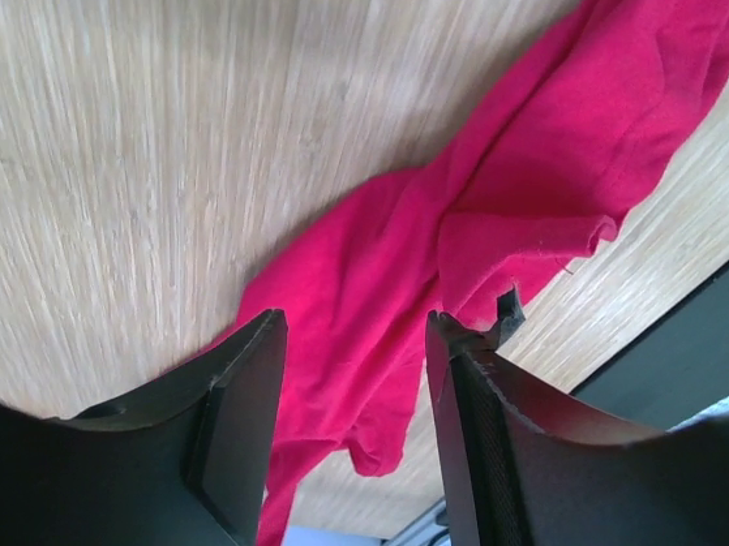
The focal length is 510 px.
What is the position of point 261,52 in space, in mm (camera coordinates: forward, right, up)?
(223, -46, 97)

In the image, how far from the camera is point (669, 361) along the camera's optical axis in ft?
1.235

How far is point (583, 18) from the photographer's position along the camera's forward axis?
18.9cm

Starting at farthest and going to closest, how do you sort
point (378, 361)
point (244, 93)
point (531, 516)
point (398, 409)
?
1. point (398, 409)
2. point (378, 361)
3. point (244, 93)
4. point (531, 516)

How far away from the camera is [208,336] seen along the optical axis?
39.5cm

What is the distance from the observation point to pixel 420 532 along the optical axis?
0.724 m

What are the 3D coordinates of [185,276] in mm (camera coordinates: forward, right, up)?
(342, -120, -3)

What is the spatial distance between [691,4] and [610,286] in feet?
0.605

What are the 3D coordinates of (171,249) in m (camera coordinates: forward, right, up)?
(0.323, -0.122, 0.015)

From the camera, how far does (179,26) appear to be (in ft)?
0.710

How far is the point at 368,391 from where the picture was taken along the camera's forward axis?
0.367 meters

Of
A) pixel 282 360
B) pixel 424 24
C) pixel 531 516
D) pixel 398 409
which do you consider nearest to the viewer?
pixel 531 516

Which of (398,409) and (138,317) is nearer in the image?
(138,317)

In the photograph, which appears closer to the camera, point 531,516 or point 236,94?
point 531,516

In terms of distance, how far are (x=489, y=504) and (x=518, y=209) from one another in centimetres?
16.7

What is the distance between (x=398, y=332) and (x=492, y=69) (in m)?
0.158

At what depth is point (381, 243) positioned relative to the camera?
0.257 meters

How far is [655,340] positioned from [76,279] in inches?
16.09

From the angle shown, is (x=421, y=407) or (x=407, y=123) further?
(x=421, y=407)

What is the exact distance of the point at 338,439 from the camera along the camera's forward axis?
0.426m

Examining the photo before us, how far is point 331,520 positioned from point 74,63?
0.674 m

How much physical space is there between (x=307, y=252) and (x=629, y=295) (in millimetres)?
209

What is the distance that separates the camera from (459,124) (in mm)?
244
